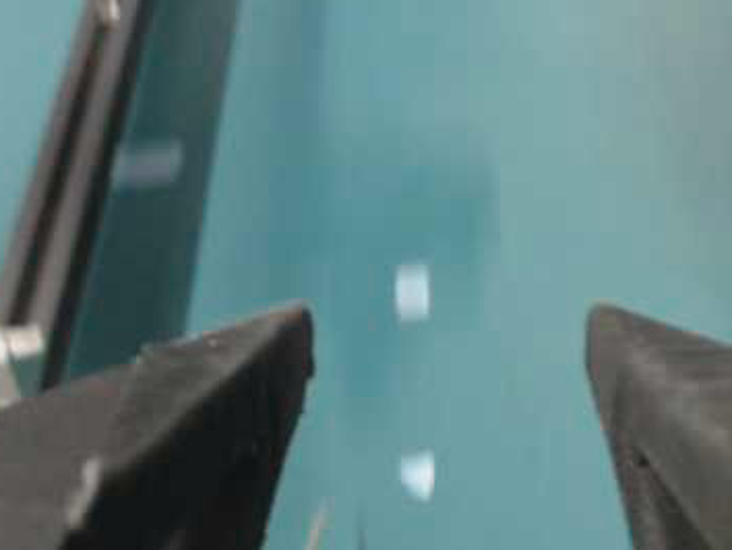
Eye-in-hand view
point column 25, row 276 z-depth (cm): 40
point column 218, row 226 camera depth (cm): 46
depth order point column 350, row 505 vs point column 528, row 218 - farther: point column 528, row 218
